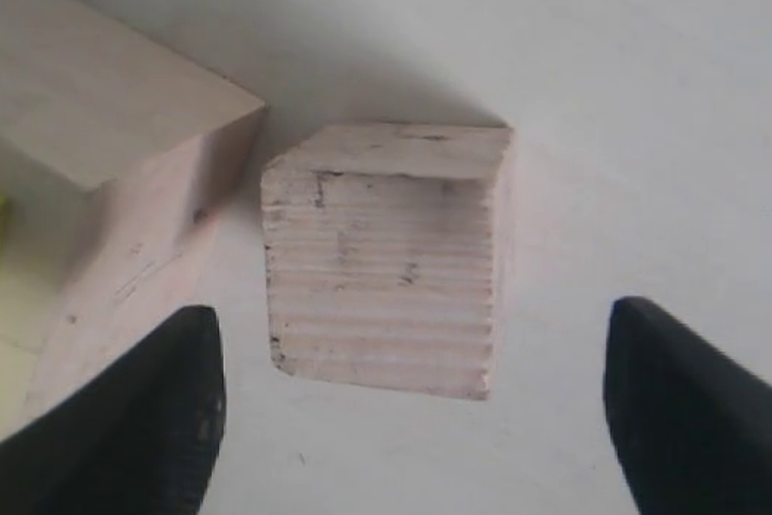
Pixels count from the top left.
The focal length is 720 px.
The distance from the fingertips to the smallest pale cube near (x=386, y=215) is 3.6 cm.
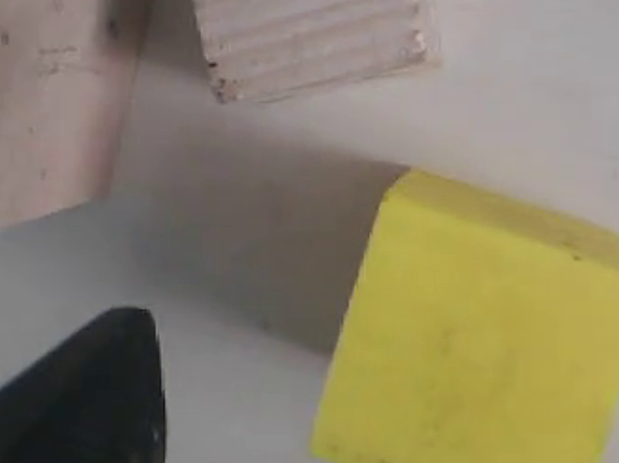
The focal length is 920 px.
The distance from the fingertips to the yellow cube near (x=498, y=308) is 7.5 cm.
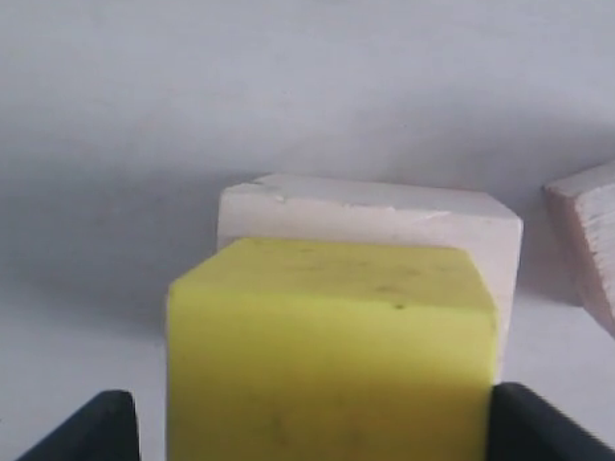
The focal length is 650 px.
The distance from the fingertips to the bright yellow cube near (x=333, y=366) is 1.4 cm.
